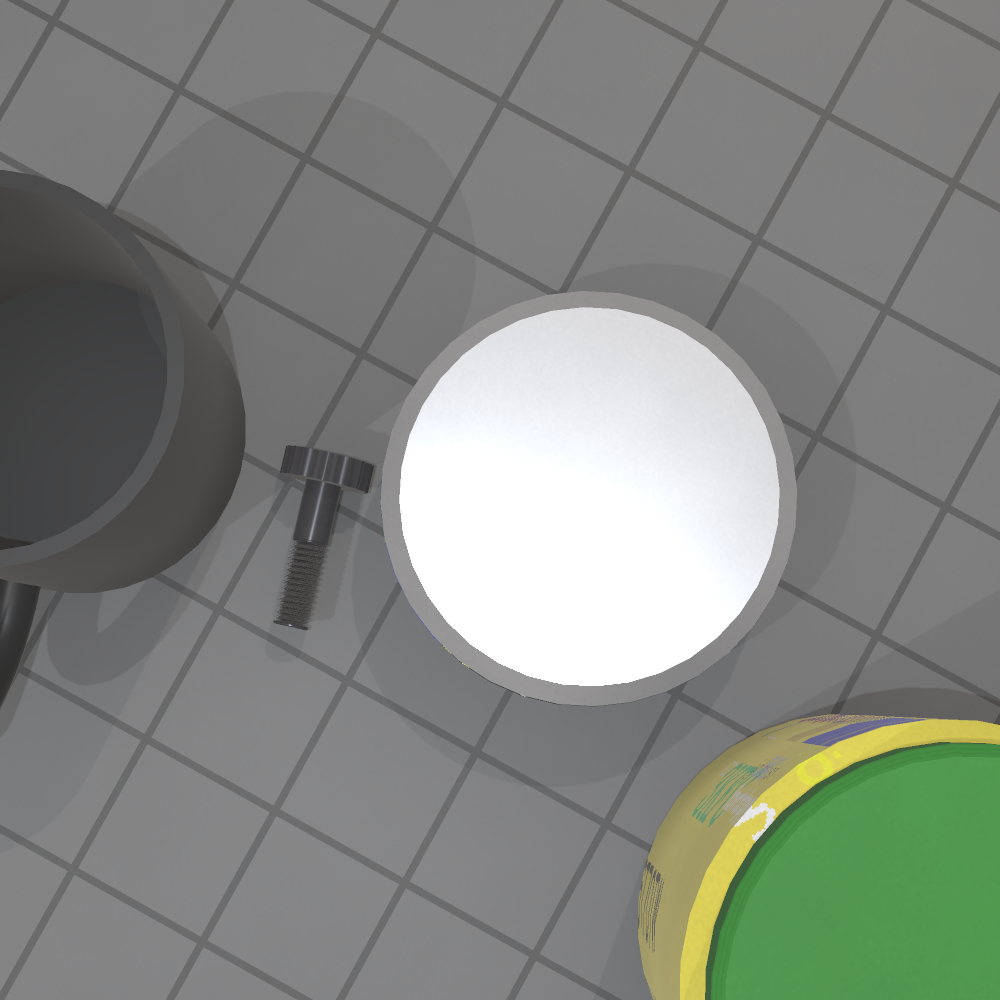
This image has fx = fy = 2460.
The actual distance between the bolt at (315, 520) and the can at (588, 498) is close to 6.1 cm.
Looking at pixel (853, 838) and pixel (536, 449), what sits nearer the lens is pixel (853, 838).
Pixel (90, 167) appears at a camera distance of 53.9 cm.
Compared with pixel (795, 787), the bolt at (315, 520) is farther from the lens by 12.4 cm.
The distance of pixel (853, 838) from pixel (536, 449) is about 14.4 cm.
